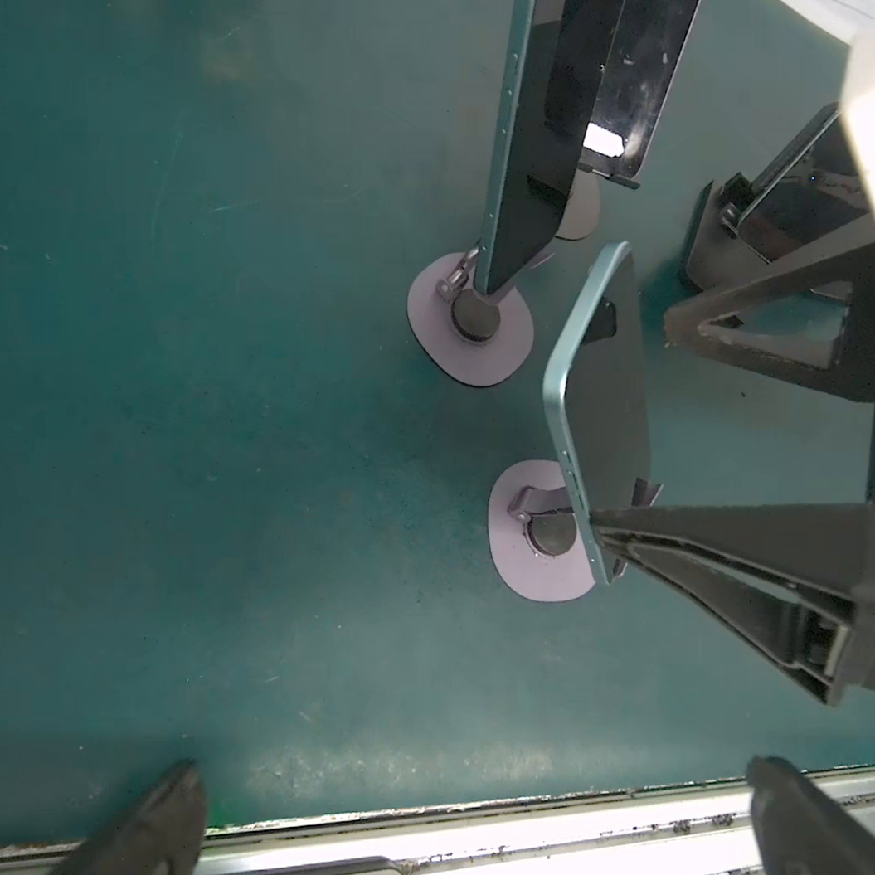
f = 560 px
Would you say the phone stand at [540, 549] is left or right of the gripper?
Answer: Right!
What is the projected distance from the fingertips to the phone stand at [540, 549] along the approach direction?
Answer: 22.4 centimeters or so.
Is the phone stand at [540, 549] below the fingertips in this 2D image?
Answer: No.
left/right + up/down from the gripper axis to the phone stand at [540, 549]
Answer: Shift 4.3 centimeters to the right and 10.2 centimeters down.
